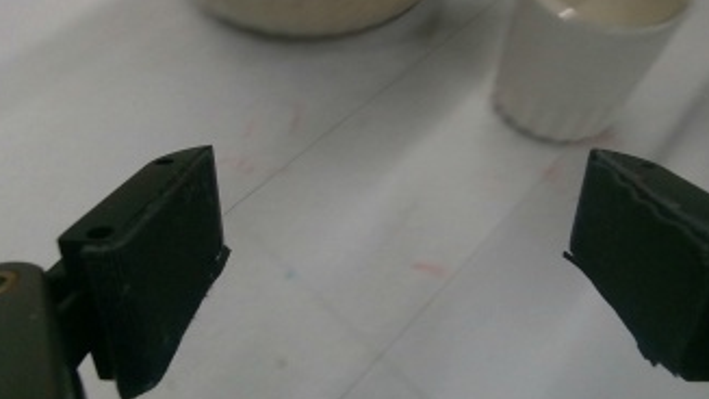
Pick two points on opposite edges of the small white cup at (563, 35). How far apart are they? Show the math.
Real size ≈ 5.6 cm
Edge pixels: (512, 20), (651, 62)
Apparent size = sqrt((651 - 512)^2 + (62 - 20)^2) = 145 px
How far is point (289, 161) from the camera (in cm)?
22.0
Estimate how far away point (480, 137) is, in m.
0.227
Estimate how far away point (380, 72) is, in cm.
24.6
